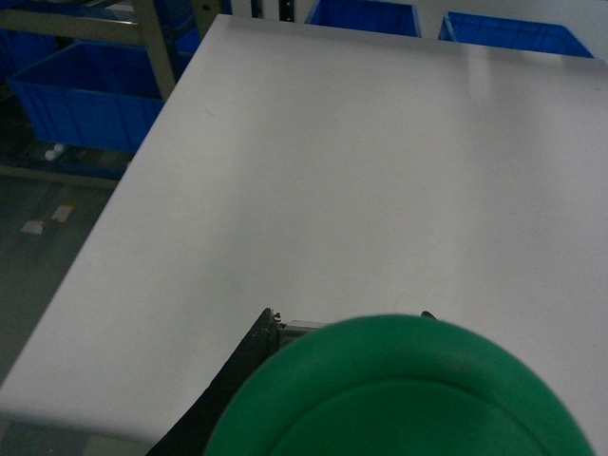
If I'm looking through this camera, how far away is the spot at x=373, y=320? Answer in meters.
Around 0.076 m.

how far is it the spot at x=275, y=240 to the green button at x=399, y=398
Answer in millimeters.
Estimated: 249 mm.

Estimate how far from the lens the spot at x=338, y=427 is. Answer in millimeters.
63 mm, roughly.

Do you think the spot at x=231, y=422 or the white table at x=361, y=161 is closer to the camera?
It looks like the spot at x=231, y=422 is nearer.

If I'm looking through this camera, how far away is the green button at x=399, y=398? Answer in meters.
0.065 m, roughly.

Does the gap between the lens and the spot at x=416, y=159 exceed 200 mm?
Yes.

